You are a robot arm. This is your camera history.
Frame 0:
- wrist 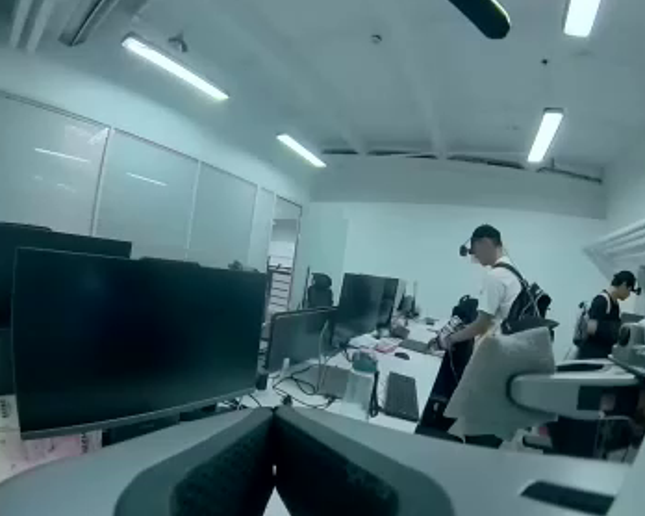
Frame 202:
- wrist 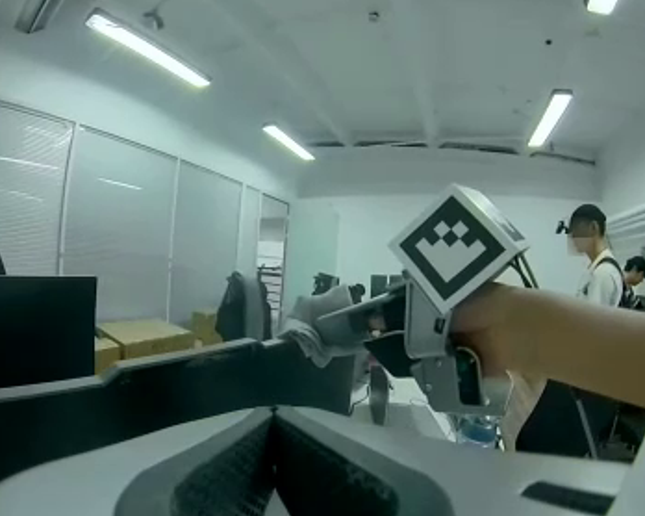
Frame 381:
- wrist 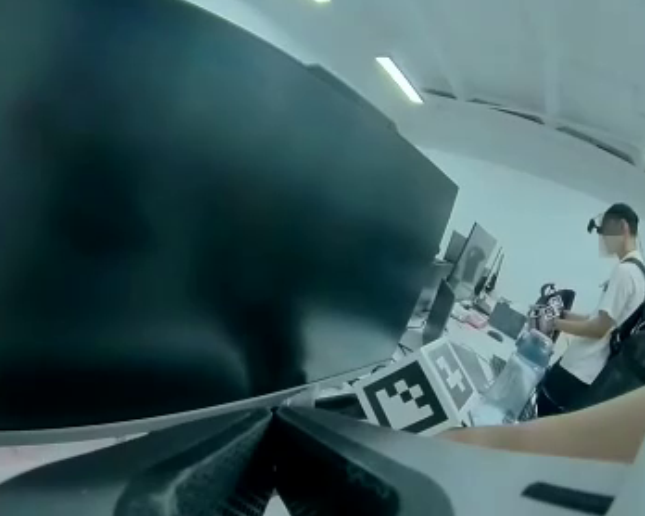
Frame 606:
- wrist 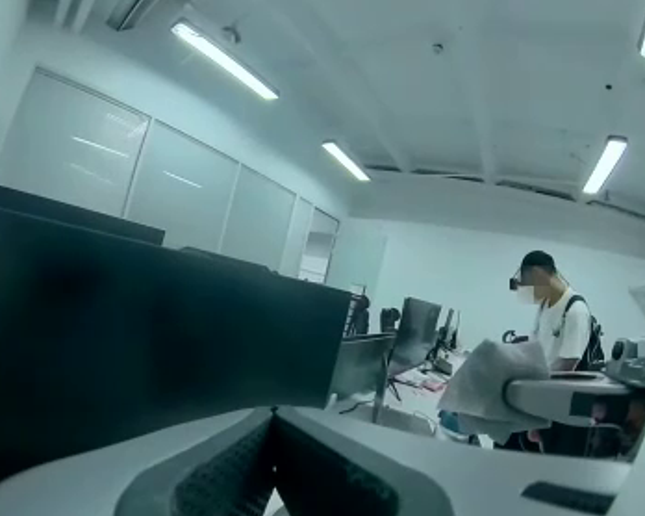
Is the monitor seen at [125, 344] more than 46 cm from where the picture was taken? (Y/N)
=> N
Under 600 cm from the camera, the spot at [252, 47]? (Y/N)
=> Y
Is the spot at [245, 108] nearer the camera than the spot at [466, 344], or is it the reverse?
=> the spot at [245, 108]
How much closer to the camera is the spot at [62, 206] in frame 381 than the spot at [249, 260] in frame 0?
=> 421 cm
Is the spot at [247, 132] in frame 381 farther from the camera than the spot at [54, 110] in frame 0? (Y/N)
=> N
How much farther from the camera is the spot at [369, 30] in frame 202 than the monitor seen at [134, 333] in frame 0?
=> 202 cm
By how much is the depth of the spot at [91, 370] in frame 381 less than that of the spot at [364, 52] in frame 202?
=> 264 cm
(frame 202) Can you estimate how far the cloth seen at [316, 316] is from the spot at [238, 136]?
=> 407 cm
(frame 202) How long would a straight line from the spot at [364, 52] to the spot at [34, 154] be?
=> 336 cm
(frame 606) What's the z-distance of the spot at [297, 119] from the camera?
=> 398 cm
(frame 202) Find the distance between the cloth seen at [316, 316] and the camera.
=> 29 cm
